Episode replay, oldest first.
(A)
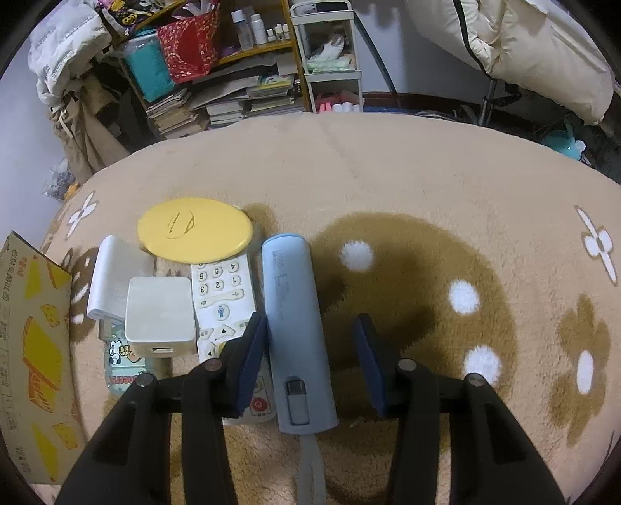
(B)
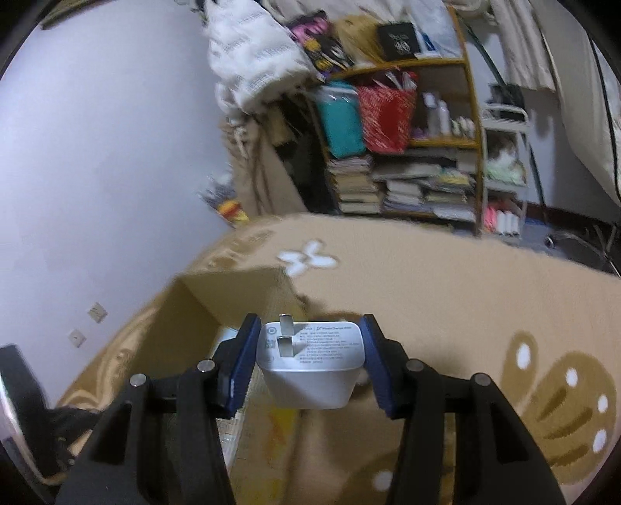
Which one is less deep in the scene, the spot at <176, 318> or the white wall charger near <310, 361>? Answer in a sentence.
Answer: Between the spot at <176, 318> and the white wall charger near <310, 361>, the one closer to the camera is the white wall charger near <310, 361>.
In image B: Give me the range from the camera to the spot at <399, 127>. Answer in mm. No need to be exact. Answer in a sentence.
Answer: The camera sees the spot at <399, 127> at a depth of 709 millimeters.
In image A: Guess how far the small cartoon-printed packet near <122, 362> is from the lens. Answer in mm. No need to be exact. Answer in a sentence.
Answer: From where the picture was taken, the small cartoon-printed packet near <122, 362> is about 116 millimeters away.
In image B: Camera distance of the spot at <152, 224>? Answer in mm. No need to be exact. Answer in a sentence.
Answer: The camera is separated from the spot at <152, 224> by 1007 millimeters.
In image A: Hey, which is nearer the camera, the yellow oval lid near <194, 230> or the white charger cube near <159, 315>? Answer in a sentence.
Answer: Between the yellow oval lid near <194, 230> and the white charger cube near <159, 315>, the lens is nearest to the white charger cube.
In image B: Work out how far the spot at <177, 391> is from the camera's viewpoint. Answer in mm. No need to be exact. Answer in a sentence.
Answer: Seen from the camera, the spot at <177, 391> lies at a depth of 58 millimeters.
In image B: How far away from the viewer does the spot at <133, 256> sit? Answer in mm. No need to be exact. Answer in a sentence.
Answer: From where the picture was taken, the spot at <133, 256> is about 956 millimeters away.
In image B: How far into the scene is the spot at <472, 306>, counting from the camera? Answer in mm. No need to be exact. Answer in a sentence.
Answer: The camera sees the spot at <472, 306> at a depth of 233 millimeters.
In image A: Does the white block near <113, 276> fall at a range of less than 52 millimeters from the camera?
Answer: No
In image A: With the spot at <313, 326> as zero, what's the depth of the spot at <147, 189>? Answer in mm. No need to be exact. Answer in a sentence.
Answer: Along the viewing axis, the spot at <147, 189> lies beyond the spot at <313, 326> by 117 millimeters.
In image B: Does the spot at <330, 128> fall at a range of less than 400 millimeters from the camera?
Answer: No
